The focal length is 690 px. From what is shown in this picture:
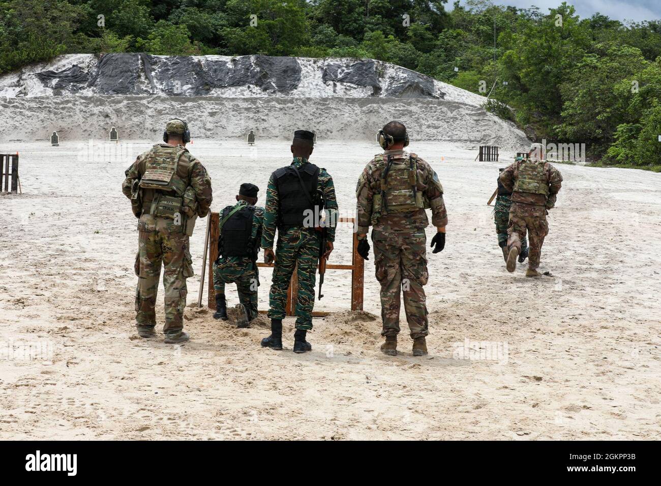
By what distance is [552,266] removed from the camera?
34.8 feet

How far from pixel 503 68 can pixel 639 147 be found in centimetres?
1848

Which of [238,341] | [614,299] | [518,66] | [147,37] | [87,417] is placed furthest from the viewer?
[147,37]

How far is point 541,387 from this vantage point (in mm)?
5375

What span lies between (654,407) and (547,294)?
4107mm

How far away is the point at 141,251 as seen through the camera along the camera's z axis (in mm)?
6332

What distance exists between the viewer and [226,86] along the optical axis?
48156mm

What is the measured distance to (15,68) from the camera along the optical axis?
46875 mm

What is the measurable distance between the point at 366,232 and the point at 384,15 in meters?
70.9

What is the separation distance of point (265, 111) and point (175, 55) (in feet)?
38.6

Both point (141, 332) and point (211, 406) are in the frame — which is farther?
point (141, 332)

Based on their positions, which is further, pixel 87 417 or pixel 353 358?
pixel 353 358

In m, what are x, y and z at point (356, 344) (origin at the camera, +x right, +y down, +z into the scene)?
(0.25, 0.99, 6.71)

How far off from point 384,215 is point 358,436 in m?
2.43

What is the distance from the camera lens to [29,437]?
157 inches

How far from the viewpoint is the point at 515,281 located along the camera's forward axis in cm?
970

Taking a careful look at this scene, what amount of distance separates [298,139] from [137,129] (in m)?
39.8

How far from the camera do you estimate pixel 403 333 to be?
716cm

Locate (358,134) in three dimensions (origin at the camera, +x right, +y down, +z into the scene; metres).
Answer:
(1.82, -7.11, 45.25)

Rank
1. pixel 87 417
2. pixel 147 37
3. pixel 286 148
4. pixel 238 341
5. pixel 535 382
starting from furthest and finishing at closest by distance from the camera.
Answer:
pixel 147 37, pixel 286 148, pixel 238 341, pixel 535 382, pixel 87 417

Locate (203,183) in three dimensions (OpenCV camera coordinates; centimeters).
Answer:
(-116, -54, 630)

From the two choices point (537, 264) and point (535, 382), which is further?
point (537, 264)

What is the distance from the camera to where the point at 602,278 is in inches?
382
